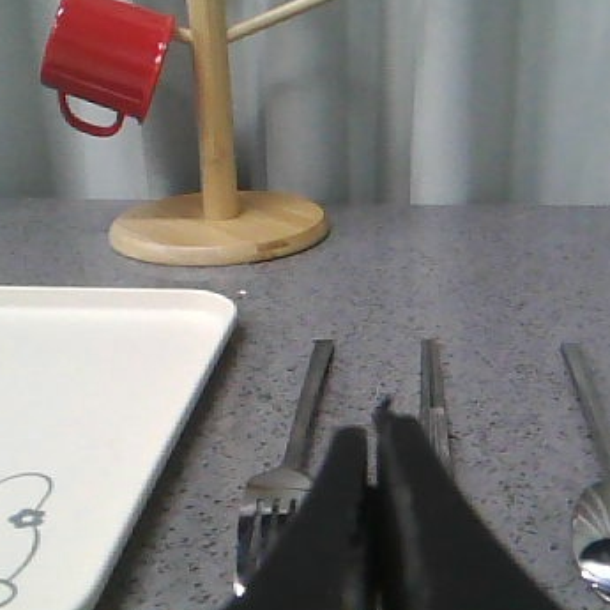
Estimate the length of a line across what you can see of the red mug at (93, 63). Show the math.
Real size ≈ 6.7 cm
Edge pixels: (47, 48), (156, 83)
Size in the image = sqrt((156 - 47)^2 + (83 - 48)^2) = 114 px
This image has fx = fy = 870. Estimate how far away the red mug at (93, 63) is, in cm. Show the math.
Distance from the camera = focal length * real size / size in the image = 870 * 6.7 / 114 = 51.1 cm
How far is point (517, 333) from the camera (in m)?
0.445
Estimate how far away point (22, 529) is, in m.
0.292
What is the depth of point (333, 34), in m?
0.654
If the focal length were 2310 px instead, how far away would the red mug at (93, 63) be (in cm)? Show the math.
Distance from the camera = focal length * real size / size in the image = 2310 * 6.7 / 114 = 135.8 cm
